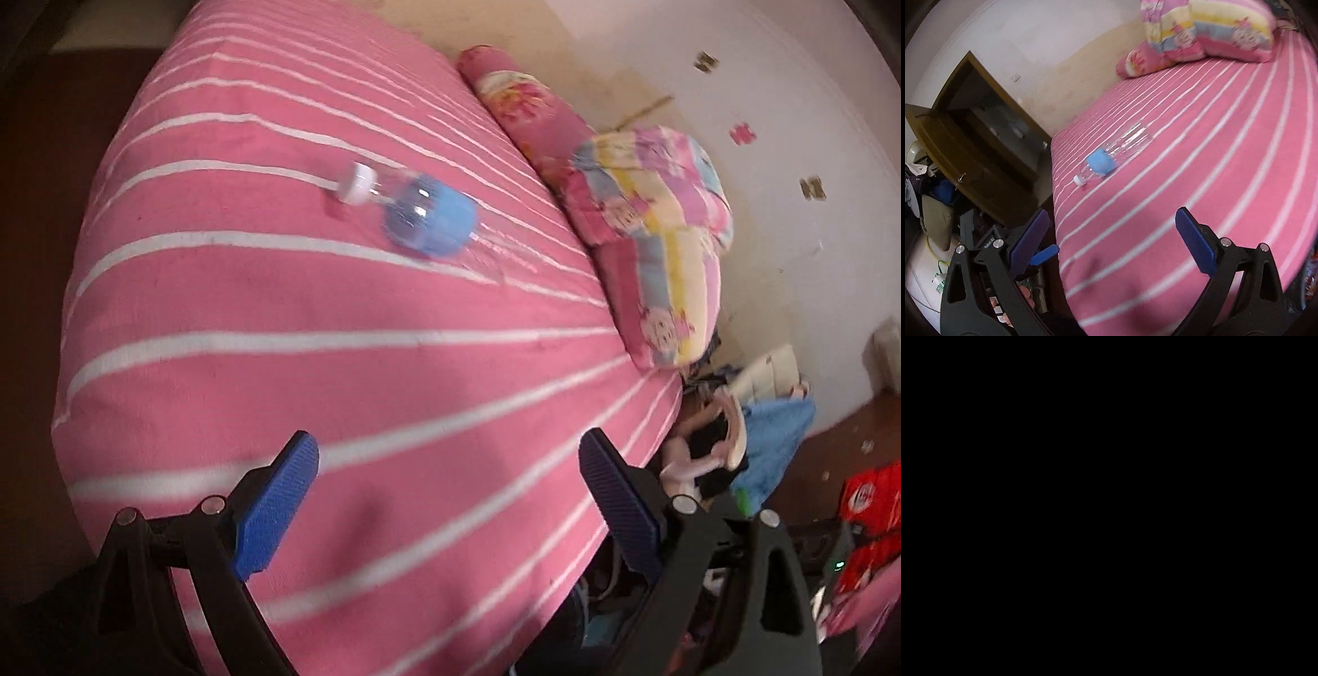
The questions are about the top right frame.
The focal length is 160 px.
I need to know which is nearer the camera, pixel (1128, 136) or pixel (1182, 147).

pixel (1182, 147)

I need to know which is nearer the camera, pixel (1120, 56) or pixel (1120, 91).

pixel (1120, 91)

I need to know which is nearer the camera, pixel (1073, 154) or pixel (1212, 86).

pixel (1212, 86)

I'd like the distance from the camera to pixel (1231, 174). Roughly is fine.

approximately 18 cm

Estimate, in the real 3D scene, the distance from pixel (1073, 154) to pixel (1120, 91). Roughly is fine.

approximately 59 cm

